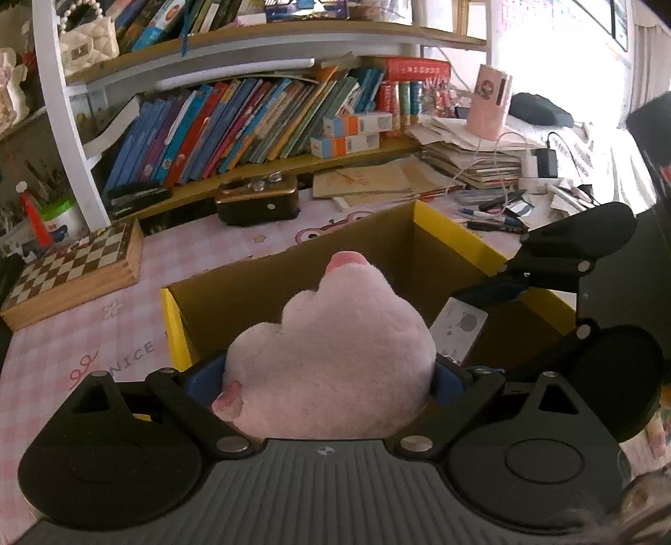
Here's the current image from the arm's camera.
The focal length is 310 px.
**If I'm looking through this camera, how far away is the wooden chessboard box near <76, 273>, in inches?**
14 inches or so.

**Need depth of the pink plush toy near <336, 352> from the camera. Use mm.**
109 millimeters, roughly.

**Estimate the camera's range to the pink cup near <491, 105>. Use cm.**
Around 50 centimeters.

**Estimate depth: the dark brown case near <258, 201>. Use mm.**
The depth is 465 millimeters.

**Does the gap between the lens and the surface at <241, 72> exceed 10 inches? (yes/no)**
Yes.

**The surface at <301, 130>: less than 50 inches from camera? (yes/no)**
Yes.

